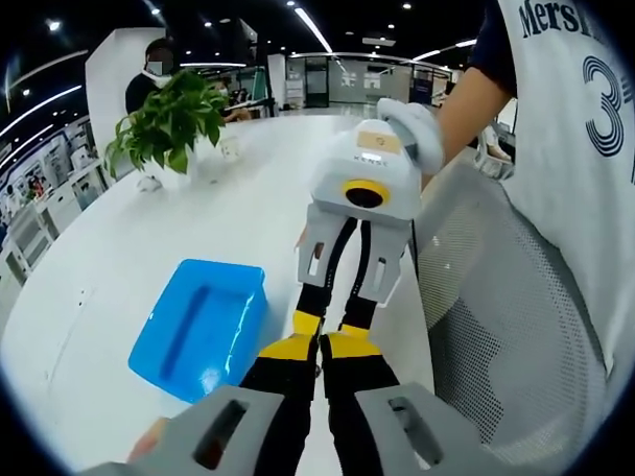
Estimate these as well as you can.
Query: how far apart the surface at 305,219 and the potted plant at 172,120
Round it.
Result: about 0.39 metres
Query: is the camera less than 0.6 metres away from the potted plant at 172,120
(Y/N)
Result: Y
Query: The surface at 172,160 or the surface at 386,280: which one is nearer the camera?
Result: the surface at 386,280
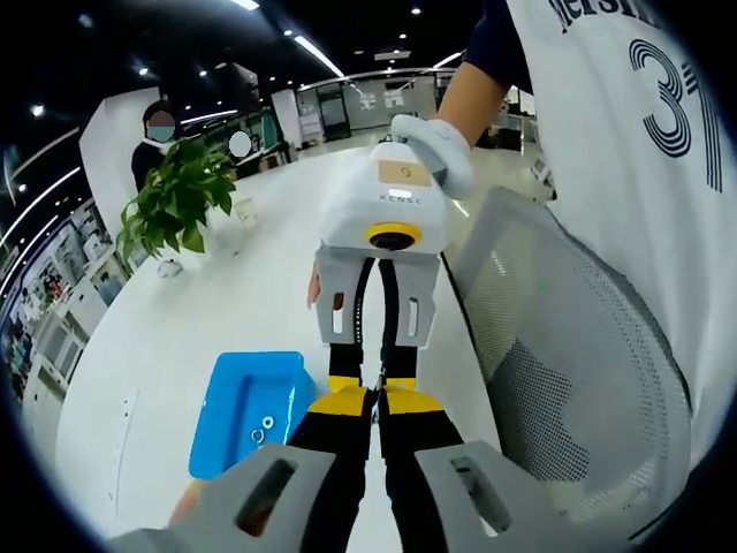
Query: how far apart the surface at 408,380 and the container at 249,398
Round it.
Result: about 0.23 metres
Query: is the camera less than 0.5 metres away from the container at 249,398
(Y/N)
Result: Y
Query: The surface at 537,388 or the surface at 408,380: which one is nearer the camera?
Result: the surface at 408,380
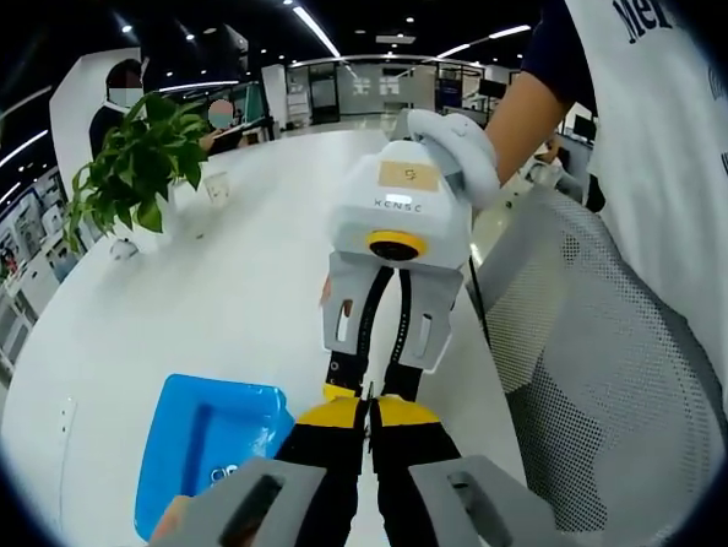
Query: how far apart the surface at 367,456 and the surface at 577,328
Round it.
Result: about 0.23 metres
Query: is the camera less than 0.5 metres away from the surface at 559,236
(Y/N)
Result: Y
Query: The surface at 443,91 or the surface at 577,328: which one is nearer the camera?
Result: the surface at 577,328
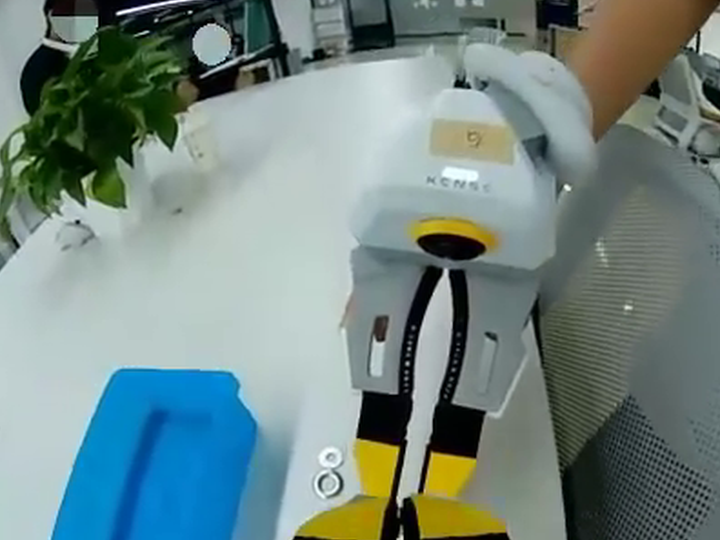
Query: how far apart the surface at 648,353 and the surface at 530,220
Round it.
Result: about 0.18 metres
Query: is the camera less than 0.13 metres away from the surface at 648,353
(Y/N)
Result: N
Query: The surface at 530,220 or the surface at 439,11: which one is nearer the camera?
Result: the surface at 530,220
